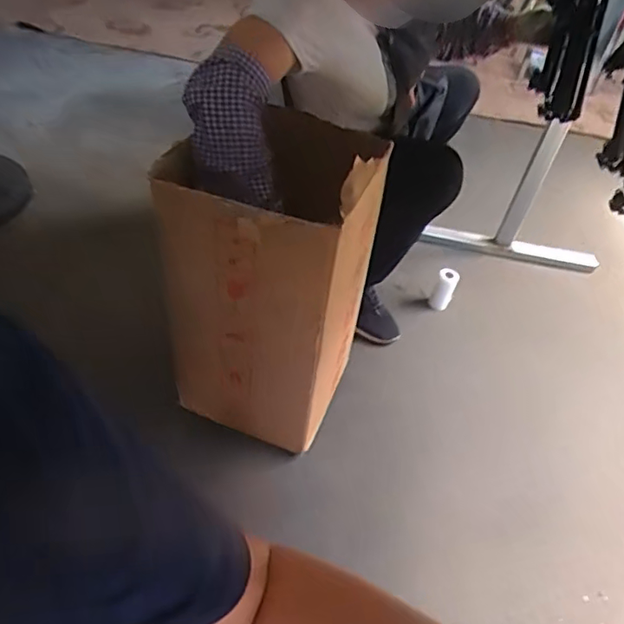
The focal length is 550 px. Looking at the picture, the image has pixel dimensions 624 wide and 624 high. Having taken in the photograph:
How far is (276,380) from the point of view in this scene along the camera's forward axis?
2.986ft

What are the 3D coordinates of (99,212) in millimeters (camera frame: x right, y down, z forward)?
(-596, -278, 1529)

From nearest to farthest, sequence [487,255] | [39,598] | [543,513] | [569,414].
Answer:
[39,598] < [543,513] < [569,414] < [487,255]

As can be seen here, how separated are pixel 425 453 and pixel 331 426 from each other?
0.232 metres

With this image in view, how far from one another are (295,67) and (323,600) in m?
0.786

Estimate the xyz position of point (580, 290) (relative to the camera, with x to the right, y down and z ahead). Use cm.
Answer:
(81.1, -6.4, 165.0)

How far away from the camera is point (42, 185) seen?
156.8 centimetres

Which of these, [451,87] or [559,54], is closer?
[559,54]

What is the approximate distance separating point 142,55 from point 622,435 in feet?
6.791

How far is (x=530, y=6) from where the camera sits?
44.07 inches

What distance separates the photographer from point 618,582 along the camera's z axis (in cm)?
98.9

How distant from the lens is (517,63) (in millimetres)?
2499

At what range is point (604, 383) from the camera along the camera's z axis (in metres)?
1.278

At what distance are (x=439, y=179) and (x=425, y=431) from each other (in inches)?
24.01

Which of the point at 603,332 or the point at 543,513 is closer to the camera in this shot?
the point at 543,513

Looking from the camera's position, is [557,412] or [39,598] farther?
[557,412]

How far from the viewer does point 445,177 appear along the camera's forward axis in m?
1.006

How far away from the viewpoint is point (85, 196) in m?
1.538

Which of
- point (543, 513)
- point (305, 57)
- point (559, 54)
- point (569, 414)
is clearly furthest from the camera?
point (569, 414)

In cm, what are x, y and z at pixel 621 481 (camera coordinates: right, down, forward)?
(65.4, 35.8, 115.3)

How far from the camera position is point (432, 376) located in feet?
4.512

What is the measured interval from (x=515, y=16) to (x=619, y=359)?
798mm

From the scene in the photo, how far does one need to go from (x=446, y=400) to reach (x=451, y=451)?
12.7 centimetres
